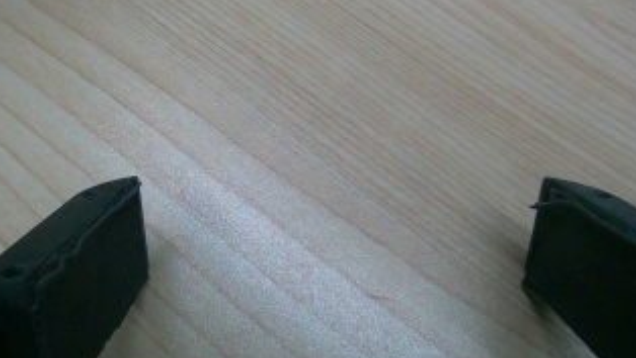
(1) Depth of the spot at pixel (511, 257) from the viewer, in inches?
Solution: 4.1 in
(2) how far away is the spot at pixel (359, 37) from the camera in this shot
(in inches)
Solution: 5.2 in
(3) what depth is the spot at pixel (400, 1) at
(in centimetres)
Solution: 13.9 cm
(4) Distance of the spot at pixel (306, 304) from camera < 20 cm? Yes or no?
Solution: yes
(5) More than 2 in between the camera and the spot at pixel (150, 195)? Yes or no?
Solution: yes
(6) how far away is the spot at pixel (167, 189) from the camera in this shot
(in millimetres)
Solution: 108 mm
